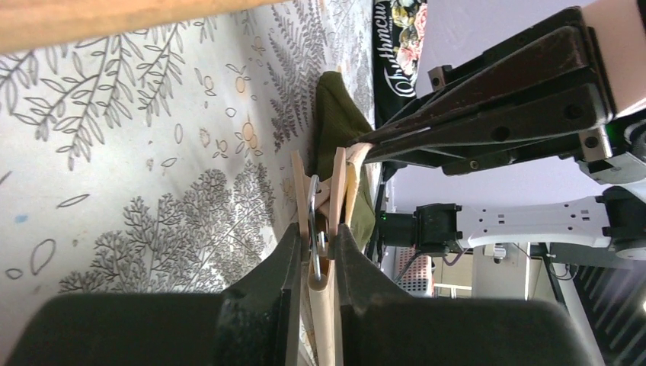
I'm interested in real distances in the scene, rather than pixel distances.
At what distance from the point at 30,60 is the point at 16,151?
2.2 centimetres

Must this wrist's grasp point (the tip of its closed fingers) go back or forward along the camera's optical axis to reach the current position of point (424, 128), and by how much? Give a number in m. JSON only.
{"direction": "forward", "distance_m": 0.039}

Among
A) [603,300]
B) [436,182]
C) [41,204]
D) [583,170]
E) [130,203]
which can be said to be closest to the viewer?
[41,204]

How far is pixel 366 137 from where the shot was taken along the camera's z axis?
0.633 ft

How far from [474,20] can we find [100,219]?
749 mm

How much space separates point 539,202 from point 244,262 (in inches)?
36.58

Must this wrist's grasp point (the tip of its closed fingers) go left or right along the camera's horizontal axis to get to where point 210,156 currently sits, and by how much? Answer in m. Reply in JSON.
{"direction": "left", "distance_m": 0.047}

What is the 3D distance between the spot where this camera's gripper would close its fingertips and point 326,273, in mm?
22

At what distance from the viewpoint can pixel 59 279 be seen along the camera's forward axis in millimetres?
84

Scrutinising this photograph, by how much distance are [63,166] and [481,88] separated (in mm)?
186

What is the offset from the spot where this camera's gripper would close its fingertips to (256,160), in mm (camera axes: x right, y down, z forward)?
(-35, -34, 34)

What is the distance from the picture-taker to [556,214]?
47.4cm

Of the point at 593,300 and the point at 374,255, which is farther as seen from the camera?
the point at 593,300

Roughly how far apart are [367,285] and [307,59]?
8.71 inches

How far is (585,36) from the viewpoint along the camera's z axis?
0.522 feet

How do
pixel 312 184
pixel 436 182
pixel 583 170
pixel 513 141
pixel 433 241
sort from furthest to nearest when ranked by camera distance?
pixel 436 182, pixel 433 241, pixel 583 170, pixel 513 141, pixel 312 184

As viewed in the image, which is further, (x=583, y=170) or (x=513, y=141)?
(x=583, y=170)

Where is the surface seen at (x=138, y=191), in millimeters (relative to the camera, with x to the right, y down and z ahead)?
(-61, 2, 107)

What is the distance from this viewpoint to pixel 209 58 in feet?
0.47

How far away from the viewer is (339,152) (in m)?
0.16

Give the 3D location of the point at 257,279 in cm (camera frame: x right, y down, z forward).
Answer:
(-1.7, 2.4, 8.3)

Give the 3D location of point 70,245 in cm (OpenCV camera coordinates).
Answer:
(-6.8, 1.6, 8.7)

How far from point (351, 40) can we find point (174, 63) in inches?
13.19

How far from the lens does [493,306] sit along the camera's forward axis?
1.30 inches

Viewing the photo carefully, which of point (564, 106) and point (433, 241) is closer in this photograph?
point (564, 106)

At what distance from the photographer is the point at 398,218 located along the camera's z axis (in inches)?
23.75

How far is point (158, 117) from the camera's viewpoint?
0.12 m
